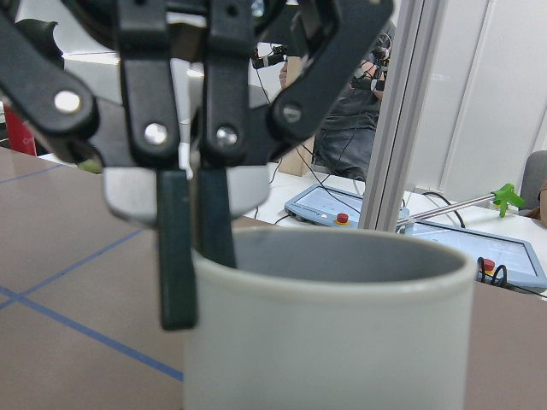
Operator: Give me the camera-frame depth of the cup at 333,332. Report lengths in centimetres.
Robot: 9.1
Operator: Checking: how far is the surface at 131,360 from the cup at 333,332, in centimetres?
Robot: 42.4
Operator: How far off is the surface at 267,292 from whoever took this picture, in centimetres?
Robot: 9.2
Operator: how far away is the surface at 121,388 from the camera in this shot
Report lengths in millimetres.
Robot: 411
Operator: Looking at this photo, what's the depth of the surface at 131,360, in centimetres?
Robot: 44.7
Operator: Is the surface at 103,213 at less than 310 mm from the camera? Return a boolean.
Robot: false
